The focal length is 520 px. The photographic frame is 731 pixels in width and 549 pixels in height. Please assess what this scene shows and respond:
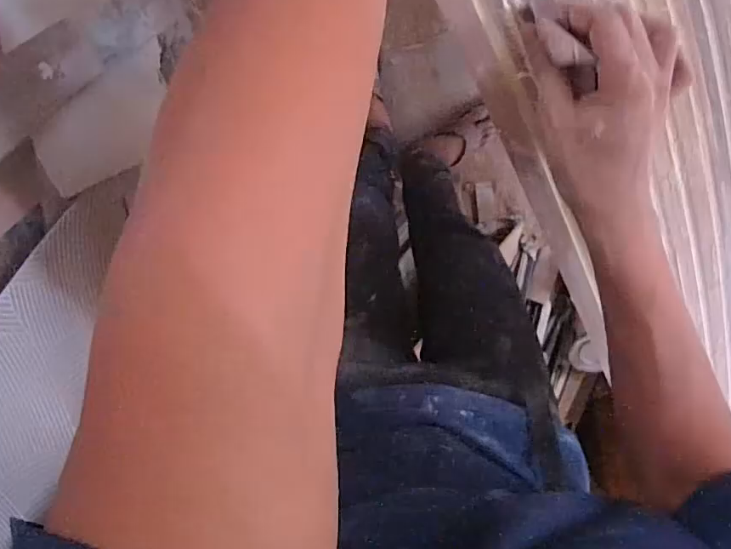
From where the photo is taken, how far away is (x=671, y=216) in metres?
0.362

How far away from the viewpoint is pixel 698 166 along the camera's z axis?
329 millimetres

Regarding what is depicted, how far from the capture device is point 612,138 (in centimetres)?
24.8

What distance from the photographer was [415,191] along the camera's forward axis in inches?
40.00

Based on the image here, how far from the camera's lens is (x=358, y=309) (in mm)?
580

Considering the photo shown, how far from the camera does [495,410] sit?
508 millimetres

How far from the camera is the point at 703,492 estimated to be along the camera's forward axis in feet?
0.871
